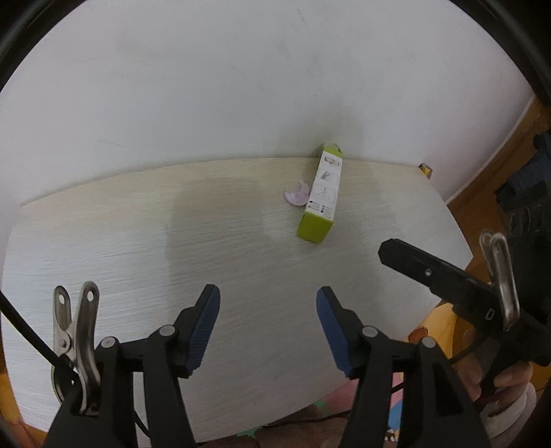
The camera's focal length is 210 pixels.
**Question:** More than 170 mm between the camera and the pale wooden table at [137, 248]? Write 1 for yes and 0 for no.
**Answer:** 1

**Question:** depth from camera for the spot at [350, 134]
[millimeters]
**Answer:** Looks like 359 mm.

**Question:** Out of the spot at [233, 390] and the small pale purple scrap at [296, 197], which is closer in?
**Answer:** Closer: the spot at [233, 390]

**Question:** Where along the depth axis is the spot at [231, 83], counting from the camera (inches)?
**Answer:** 9 in, roughly.

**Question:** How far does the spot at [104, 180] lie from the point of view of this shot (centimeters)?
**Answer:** 26 cm, roughly.

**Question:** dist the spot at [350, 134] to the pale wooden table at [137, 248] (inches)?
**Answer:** My estimate is 16 in.

